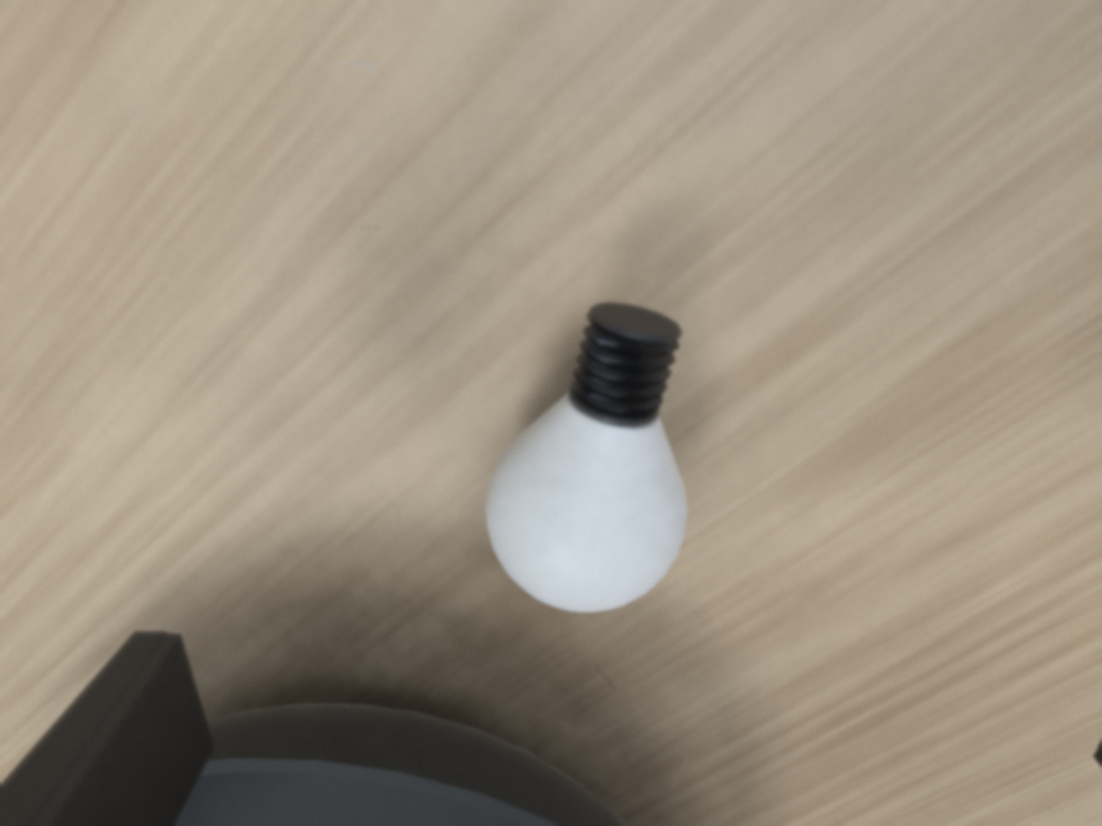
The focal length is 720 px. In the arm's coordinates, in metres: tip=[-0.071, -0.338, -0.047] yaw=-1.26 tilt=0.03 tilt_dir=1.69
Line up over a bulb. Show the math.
Bulb: at (596, 473)
Going straight down, the gripper lands at: (639, 576)
Offset right in the picture ≈ -0.007 m
Offset up in the picture ≈ 0.015 m
Picture right, in the arm's axes = (cos(yaw), sin(yaw)) = (cos(-1.26), sin(-1.26)) = (0.306, -0.952)
Picture up, in the arm's axes = (-sin(yaw), cos(yaw)) = (0.952, 0.306)
Move = offset right * picture right + offset up * picture up = -0.007 * (0.306, -0.952) + 0.015 * (0.952, 0.306) = (0.012, 0.011) m
Target = tip + move = (-0.071, -0.338) + (0.012, 0.011) = (-0.059, -0.327) m
Distance to move = sqrt(0.012^2 + 0.011^2) = 0.016 m
Lined up before the move (within 0.02 m)? 0.016 < 0.02, so yes
